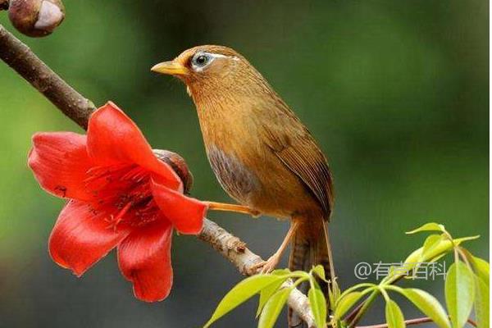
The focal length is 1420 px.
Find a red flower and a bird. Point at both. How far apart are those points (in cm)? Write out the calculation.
Red flower: pixel (114, 201), depth ≈ 72.1 cm
Bird: pixel (259, 153), depth ≈ 88.4 cm
Difference in the image plane ≈ 7.9 cm
Depth difference = 88.4 - 72.1 = 16.3 cm
Distance = √(difference in the image plane² + depth difference²) = √(7.9² + 16.3²) = 18.1 cm
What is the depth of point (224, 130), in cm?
86.4
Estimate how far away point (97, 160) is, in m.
0.68
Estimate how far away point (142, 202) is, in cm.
72.2
